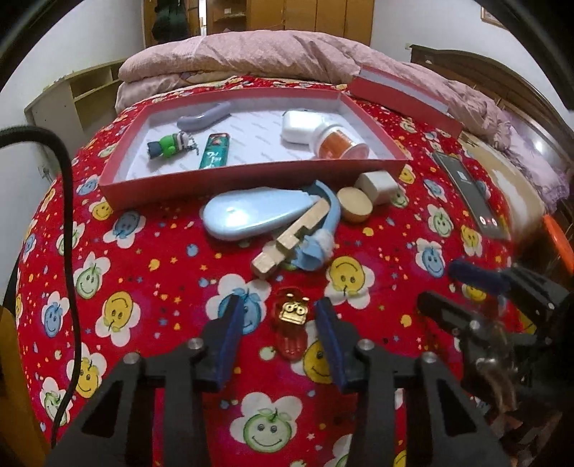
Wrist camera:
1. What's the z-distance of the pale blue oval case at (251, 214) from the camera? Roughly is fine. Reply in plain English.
I'd estimate 144 mm.
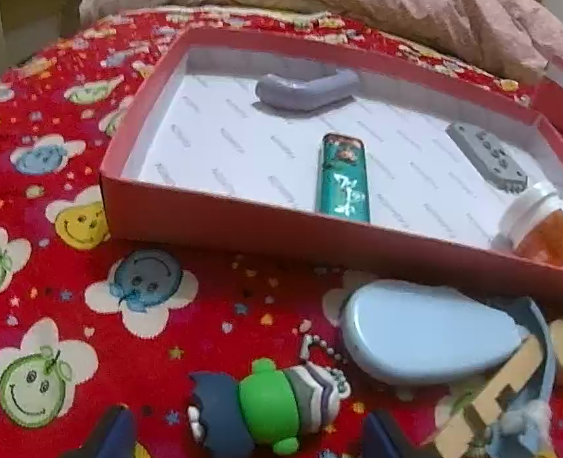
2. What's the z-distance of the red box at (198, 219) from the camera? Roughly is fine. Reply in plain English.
I'd estimate 140 mm.
